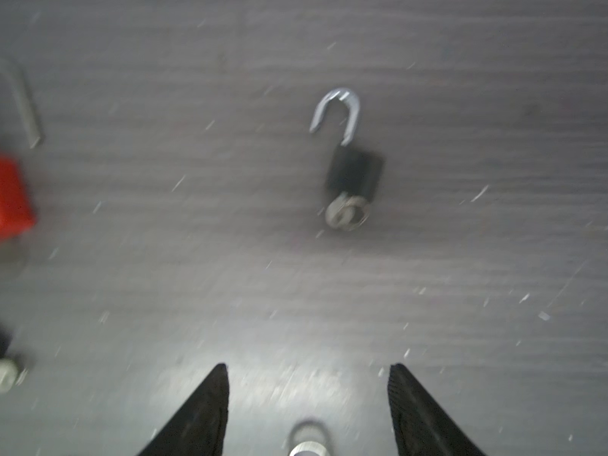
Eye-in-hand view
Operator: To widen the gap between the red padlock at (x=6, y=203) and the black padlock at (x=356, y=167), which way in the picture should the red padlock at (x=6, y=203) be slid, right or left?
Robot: left
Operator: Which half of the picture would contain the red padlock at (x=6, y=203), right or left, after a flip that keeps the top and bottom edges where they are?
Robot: right
